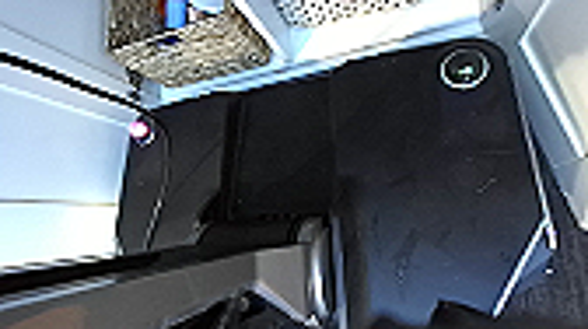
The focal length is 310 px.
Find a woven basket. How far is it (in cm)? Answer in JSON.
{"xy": [323, 15], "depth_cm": 66.5}
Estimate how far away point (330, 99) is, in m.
0.469
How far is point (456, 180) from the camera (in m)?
0.372
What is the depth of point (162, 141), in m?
0.580
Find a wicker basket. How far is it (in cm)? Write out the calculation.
Position in the image: (215, 47)
Edge pixels: (110, 43), (264, 43)
Size in the image = 264 - 110 = 154 px
True size ~ 35.2 cm
Distance = focal length * true size / size in the image = 310 * 35.2 / 154 = 70.9 cm
